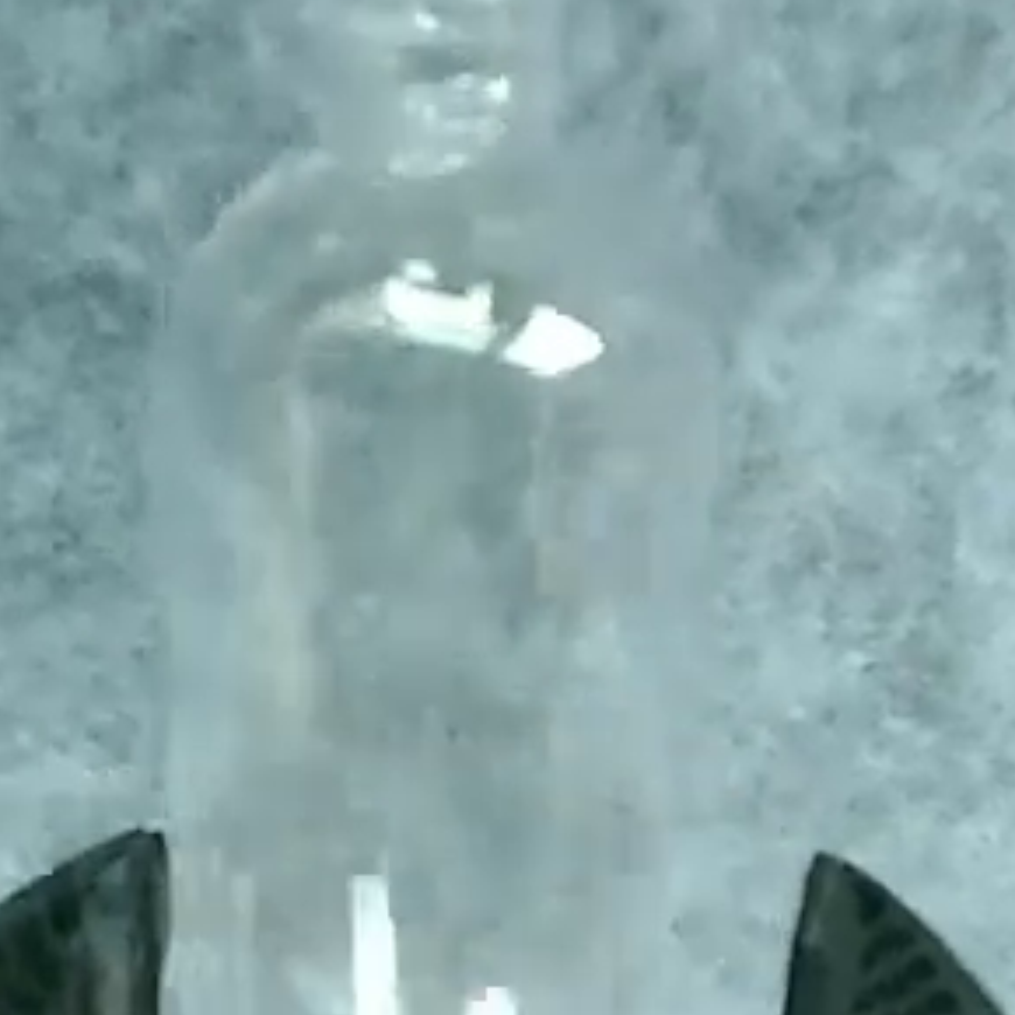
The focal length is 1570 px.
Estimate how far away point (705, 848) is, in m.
0.155
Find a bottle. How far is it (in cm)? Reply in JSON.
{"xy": [435, 369], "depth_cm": 13.0}
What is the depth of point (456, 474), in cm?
13.2
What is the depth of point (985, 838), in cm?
15.5
